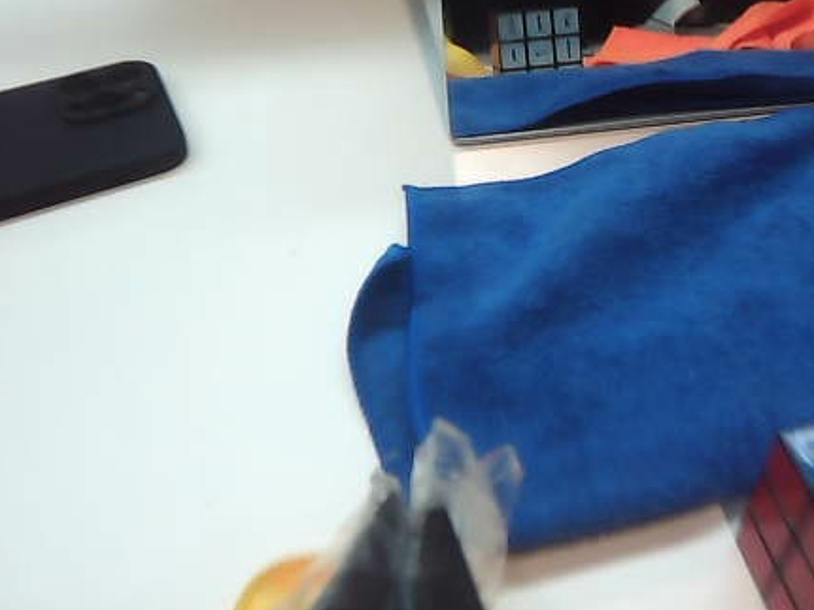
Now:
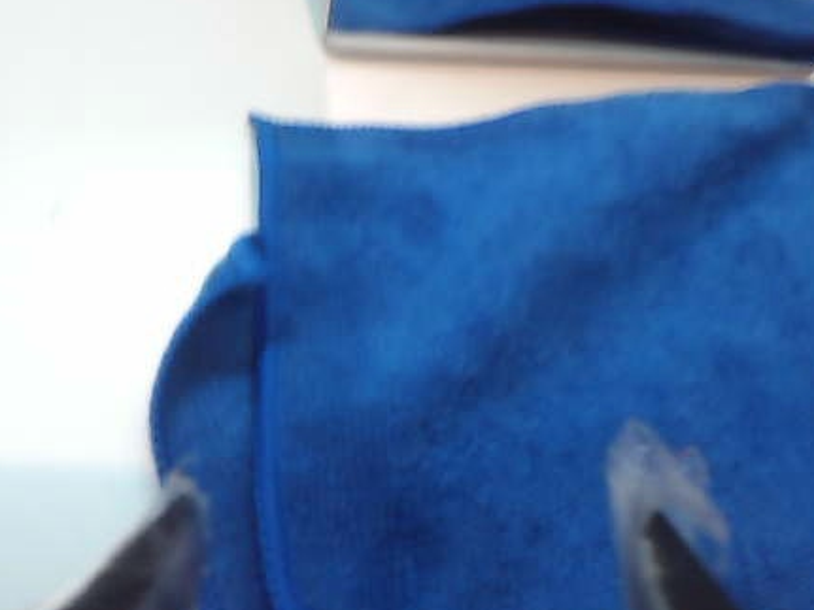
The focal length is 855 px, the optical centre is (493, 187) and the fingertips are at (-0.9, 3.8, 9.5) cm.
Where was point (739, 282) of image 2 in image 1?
[766, 249]
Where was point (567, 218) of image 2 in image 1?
[609, 212]
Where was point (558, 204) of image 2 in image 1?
[602, 205]
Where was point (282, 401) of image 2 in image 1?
[420, 331]
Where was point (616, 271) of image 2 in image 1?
[652, 245]
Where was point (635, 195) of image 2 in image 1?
[660, 192]
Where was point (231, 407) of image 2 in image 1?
[393, 343]
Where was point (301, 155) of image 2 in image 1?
[433, 201]
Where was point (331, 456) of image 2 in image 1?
[449, 357]
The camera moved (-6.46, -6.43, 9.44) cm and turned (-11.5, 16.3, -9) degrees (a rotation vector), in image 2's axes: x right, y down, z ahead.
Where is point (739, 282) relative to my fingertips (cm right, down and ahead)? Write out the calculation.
In image 1: (766, 249)
Lens distortion: small
Without the rotation = (766, 249) rotated by (11.5, -16.3, 9) degrees = (515, 99)
Disparity in x = 515 - 739 = -224 px
Pixels from centre = 515 - 493 = 22 px
Depth = (focal length × move right - pixels from centre × move ahead) / disparity = (855 × (-6.46) - 22 × 9.44) / (-224) = (-5523.3 - 207.68) / (-224) = -5730.98 / (-224) = 25.6 cm
Right of the camera = (x - centre x) × depth / focal length = (739 - 493) × 25.6 / 855 = 7.4 cm
Down from the camera = (y - centre y) × depth / focal length = (282 - 187) × 25.6 / 855 = 2.8 cm
Offset = (right, down, depth) - fingertips = (7.4, 2.8, 25.6) - (-0.9, 3.8, 9.5) = (8.3, -1.0, 16.1) cm
Between the fingers? no
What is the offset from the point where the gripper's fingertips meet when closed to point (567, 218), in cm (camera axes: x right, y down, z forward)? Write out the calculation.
In image 1: (609, 212)
Lens distortion: small
Without the rotation = (609, 212) rotated by (11.5, -16.3, 9) degrees = (373, 37)
Disparity in x = 373 - 567 = -194 px
Pixels from centre = 373 - 493 = -120 px
Depth = (focal length × move right - pixels from centre × move ahead) / disparity = (855 × (-6.46) - (-120) × 9.44) / (-194) = (-5523.3 - (-1132.8)) / (-194) = -4390.5 / (-194) = 22.6 cm
Right of the camera = (x - centre x) × depth / focal length = (567 - 493) × 22.6 / 855 = 2.0 cm
Down from the camera = (y - centre y) × depth / focal length = (218 - 187) × 22.6 / 855 = 0.8 cm
Offset = (right, down, depth) - fingertips = (2.0, 0.8, 22.6) - (-0.9, 3.8, 9.5) = (2.9, -3.0, 13.1) cm
Between the fingers? no
